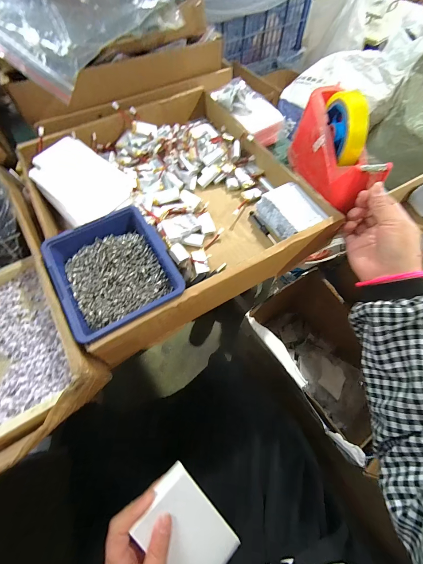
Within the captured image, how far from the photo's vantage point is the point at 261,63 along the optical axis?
4.312 feet

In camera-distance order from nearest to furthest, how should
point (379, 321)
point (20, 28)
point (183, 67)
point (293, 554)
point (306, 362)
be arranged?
1. point (379, 321)
2. point (293, 554)
3. point (20, 28)
4. point (183, 67)
5. point (306, 362)

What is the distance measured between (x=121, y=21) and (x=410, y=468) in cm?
64.8

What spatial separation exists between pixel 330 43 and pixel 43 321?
5.661 feet

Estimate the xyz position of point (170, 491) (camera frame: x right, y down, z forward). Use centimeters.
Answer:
(-4.3, 22.1, 27.2)

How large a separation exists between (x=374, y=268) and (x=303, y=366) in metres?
0.68

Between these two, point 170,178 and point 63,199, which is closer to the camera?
point 63,199

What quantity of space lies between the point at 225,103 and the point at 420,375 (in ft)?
1.57

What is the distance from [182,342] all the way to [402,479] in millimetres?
895

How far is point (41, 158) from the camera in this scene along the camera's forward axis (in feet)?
1.27

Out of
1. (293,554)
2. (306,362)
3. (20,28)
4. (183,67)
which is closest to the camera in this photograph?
(293,554)

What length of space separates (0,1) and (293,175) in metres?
0.46

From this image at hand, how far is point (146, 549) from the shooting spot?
24.8cm

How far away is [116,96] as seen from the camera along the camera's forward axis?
46.0 cm

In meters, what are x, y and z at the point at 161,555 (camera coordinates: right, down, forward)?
(-0.047, 0.260, 0.245)

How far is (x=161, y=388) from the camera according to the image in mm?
980

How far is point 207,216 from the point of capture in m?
0.39

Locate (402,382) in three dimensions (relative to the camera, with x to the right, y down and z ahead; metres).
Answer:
(0.187, 0.098, 0.252)

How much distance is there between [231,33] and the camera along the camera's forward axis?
1113 mm

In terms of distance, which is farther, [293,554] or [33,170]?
[33,170]

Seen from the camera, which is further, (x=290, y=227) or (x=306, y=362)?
(x=306, y=362)

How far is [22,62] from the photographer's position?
1.099ft

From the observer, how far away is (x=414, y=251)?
270 millimetres
